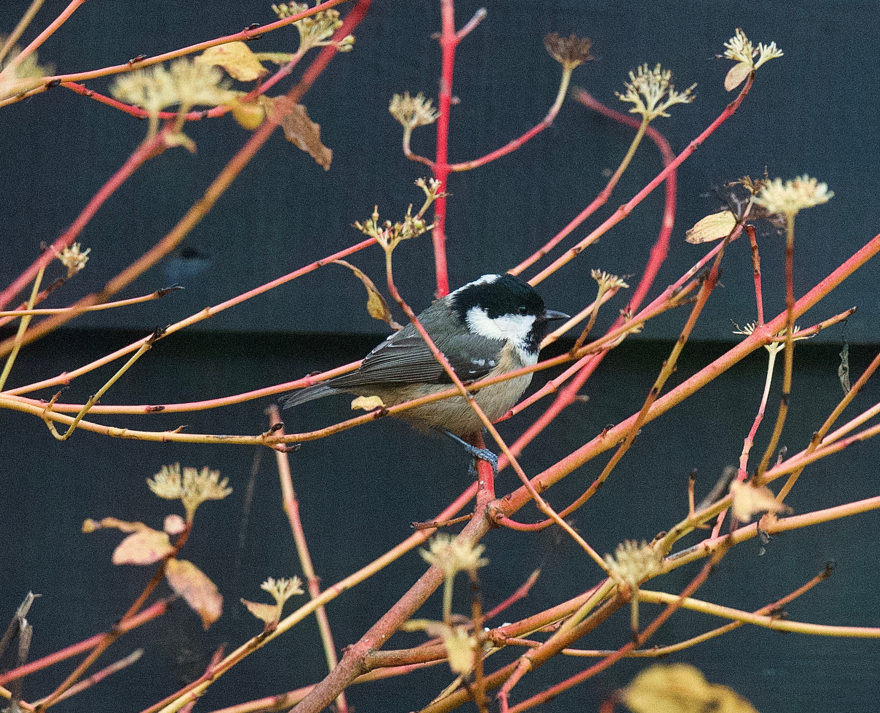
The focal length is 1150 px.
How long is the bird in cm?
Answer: Approximately 10.3 cm
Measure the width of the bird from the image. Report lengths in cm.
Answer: Approximately 4.7 cm
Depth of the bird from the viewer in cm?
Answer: Approximately 41.7 cm
